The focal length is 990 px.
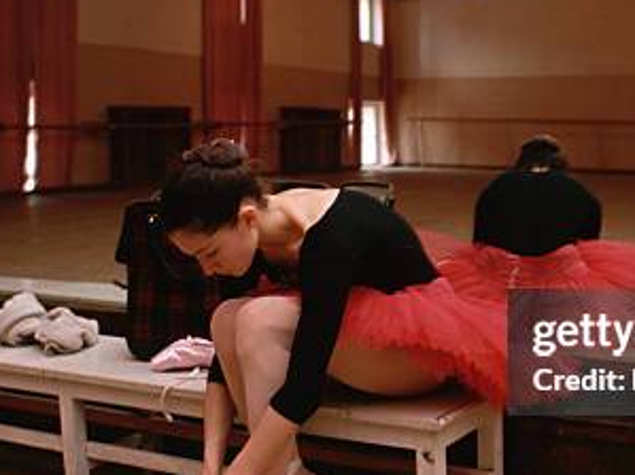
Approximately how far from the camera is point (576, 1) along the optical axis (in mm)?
13915

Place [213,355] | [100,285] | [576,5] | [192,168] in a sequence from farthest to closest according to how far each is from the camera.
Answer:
1. [576,5]
2. [100,285]
3. [213,355]
4. [192,168]

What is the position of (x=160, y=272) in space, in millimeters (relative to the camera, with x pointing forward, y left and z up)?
(2616, 406, -90)

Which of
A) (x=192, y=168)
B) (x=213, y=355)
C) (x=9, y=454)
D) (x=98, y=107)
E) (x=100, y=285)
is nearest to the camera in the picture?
(x=192, y=168)

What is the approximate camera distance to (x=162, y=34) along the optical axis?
1094 centimetres

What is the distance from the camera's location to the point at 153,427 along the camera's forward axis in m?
2.68

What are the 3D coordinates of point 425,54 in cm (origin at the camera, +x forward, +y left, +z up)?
(1544, -171, 290)

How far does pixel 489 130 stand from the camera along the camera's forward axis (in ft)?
49.0

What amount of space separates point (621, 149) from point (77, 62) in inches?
306

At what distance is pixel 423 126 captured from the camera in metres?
15.6

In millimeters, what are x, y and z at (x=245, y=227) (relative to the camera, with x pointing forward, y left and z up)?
(1877, 134, 18)

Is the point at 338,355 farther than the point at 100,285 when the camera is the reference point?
No

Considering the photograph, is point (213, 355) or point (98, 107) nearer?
point (213, 355)

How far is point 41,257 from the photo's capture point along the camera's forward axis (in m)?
5.00

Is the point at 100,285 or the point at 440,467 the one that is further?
the point at 100,285

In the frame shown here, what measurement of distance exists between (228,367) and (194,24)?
9729 mm

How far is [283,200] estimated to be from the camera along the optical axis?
78.7 inches

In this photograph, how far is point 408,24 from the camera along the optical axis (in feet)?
50.8

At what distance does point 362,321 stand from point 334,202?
0.79ft

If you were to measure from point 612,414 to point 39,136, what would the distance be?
319 inches

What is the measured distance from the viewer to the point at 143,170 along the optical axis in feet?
35.1

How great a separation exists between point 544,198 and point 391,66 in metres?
13.0

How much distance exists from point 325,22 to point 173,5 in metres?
3.25
